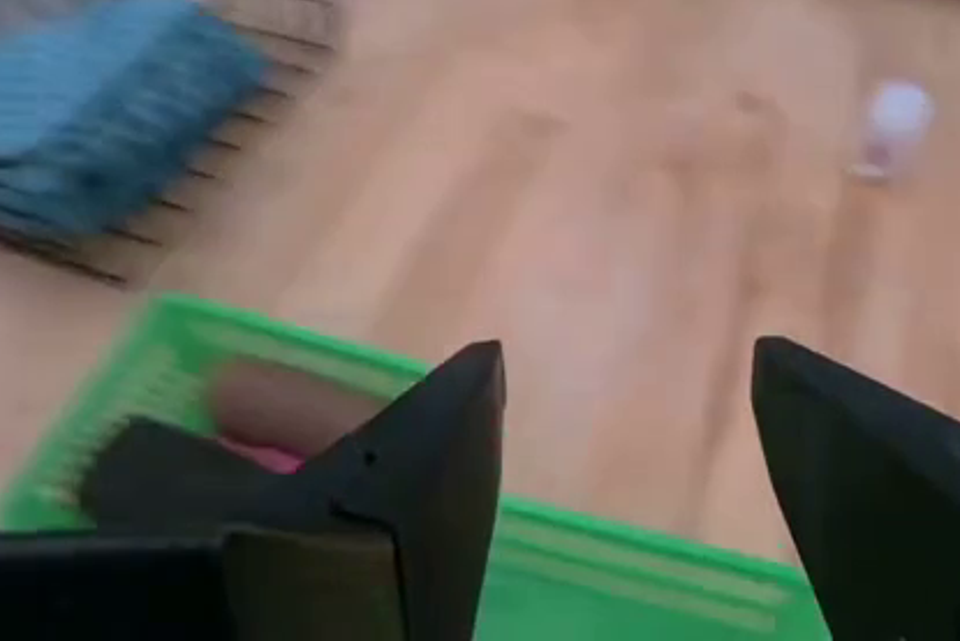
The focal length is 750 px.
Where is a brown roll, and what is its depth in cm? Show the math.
Pixel: (281, 408)
Opposite edges: (280, 447), (303, 372)
Apparent size = sqrt((303 - 280)**2 + (447 - 372)**2) = 78 px
Real size ~ 3.3 cm
Distance from the camera = focal length * real size / apparent size = 750 * 3.3 / 78 = 31.7 cm
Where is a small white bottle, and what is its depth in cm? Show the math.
Pixel: (903, 109)
Opposite edges: (879, 178), (911, 82)
Apparent size = sqrt((911 - 879)**2 + (178 - 82)**2) = 101 px
Real size ~ 6.5 cm
Distance from the camera = focal length * real size / apparent size = 750 * 6.5 / 101 = 48.3 cm
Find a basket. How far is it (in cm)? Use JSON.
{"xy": [593, 579], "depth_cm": 32.7}
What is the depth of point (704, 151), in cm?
50.6
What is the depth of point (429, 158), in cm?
49.1
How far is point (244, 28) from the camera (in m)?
0.567
